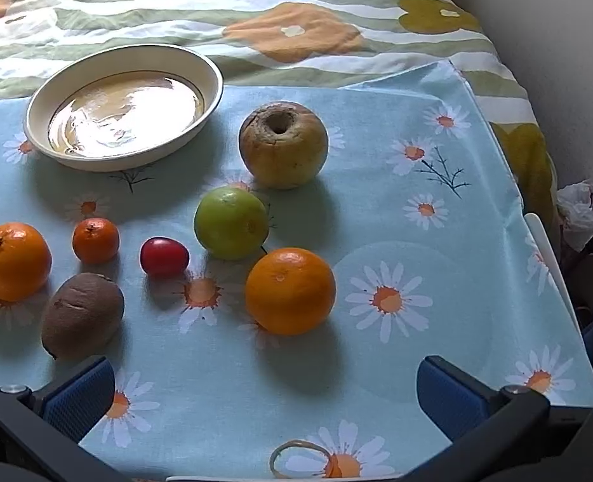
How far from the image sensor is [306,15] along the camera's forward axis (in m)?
0.938

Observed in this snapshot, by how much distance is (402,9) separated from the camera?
1.036 metres

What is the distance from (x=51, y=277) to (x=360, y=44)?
2.540ft

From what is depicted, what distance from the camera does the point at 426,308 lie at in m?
0.332

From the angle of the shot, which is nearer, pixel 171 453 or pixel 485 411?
pixel 485 411

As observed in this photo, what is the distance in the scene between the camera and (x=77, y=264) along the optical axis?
0.333 m

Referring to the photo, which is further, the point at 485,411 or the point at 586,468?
the point at 485,411

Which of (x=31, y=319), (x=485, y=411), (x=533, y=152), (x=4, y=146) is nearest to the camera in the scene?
(x=485, y=411)

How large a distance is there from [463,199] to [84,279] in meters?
0.316

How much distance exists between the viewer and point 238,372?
29.2cm

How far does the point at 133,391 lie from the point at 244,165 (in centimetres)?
19.5

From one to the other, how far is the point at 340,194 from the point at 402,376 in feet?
0.538

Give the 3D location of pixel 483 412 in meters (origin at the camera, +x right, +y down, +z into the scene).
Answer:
(0.043, 0.039, 0.097)

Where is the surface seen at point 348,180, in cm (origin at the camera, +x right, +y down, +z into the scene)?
(4.5, -5.2, 40.6)

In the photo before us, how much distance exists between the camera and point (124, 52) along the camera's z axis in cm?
46.9

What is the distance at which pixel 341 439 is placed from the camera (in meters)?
0.268

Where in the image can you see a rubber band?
(298, 458)

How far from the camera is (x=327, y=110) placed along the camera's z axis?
1.535ft
